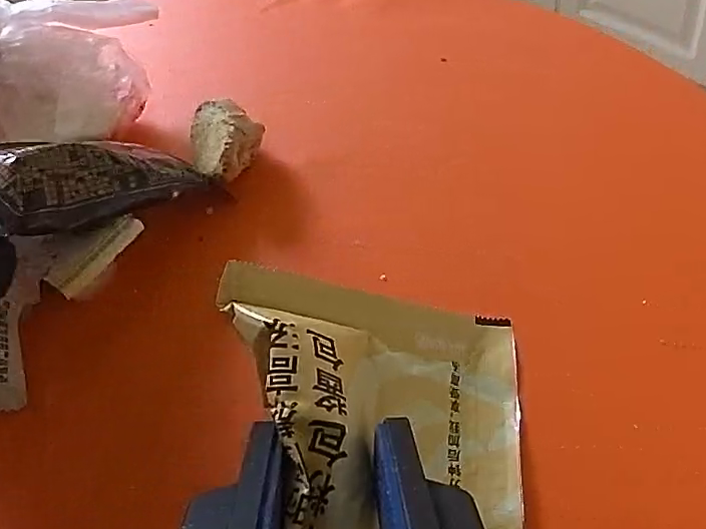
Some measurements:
Query: How wide is the small beige scrap at pixel (228, 137) where the fingers would close on it?
[1] 25 mm [2] 47 mm
Result: [1] 25 mm
Query: What is the depth value of the small beige scrap at pixel (228, 137)?
[1] 94 mm [2] 21 mm [3] 199 mm [4] 44 mm
Result: [3] 199 mm
Query: Compute the depth of the gold snack wrapper at pixel (345, 360) in camera coordinates.
[1] 228 mm [2] 393 mm [3] 132 mm [4] 76 mm
Result: [3] 132 mm
